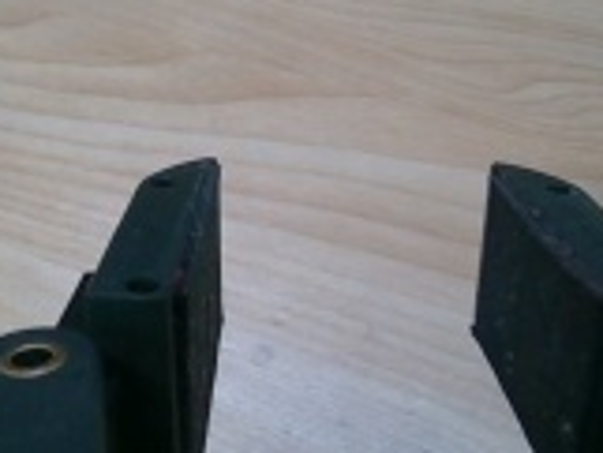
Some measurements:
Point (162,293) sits 2.9 inches from the camera.
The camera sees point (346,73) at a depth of 9.1 inches.
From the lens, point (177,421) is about 3.0 inches away.
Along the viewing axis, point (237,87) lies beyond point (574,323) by 5.9 inches.
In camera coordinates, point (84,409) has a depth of 2.5 inches.
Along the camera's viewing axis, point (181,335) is 3.0 inches out.
